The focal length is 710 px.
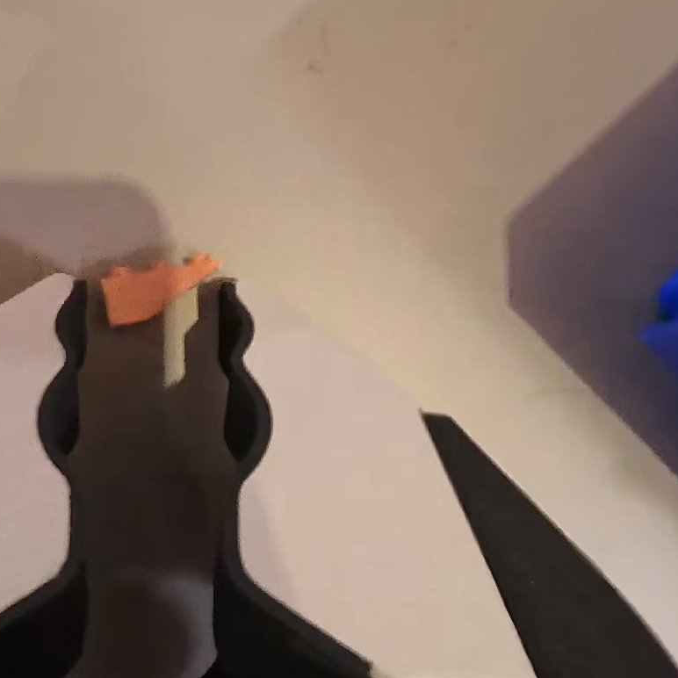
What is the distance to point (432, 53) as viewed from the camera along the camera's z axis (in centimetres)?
15.7

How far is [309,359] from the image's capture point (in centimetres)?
10.7

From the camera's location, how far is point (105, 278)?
0.139m

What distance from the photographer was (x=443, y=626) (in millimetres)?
73

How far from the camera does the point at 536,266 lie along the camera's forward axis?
0.530 ft

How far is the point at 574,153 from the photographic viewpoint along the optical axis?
163mm

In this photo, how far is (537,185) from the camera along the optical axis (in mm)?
161
